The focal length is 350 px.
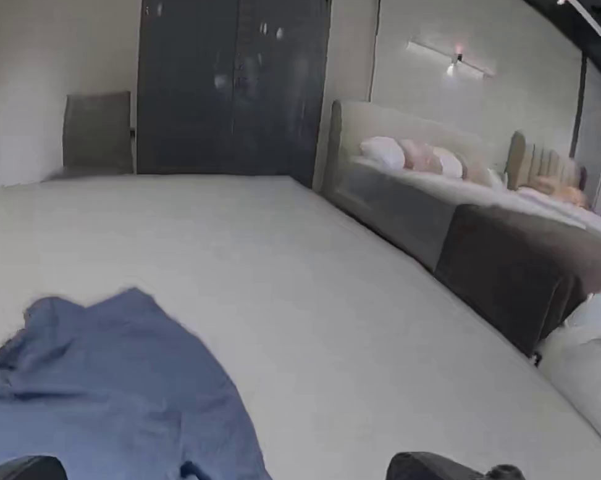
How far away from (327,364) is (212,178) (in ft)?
3.065

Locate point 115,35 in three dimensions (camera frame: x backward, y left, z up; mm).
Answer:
(-2059, 1239, 1553)

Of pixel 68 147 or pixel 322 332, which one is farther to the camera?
pixel 68 147

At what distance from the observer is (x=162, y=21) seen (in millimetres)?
2165

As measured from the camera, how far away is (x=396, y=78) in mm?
2944

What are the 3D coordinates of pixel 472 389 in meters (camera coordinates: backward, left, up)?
(-0.338, -0.195, -0.154)

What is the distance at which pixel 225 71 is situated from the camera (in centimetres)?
247.7

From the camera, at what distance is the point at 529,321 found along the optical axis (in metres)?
1.178

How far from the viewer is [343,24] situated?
263.7 centimetres

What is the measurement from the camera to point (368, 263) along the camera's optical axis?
0.622 m

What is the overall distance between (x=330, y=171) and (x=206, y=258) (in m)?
2.510

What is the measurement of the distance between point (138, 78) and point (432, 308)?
2.569 meters

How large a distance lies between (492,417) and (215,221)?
0.603m

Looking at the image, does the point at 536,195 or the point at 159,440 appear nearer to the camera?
the point at 159,440

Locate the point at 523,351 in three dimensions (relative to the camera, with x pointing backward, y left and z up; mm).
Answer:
(-1176, -895, -389)

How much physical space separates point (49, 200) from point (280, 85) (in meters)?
2.270

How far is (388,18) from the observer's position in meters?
2.716

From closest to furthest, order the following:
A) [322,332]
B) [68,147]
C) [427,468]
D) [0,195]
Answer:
[427,468] → [322,332] → [0,195] → [68,147]

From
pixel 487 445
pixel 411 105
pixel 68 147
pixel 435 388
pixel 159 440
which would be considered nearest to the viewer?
pixel 159 440

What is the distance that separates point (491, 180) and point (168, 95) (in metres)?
2.781

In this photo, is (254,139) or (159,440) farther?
(254,139)

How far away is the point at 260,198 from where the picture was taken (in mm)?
953

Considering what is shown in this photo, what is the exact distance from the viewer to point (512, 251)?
1.306 m
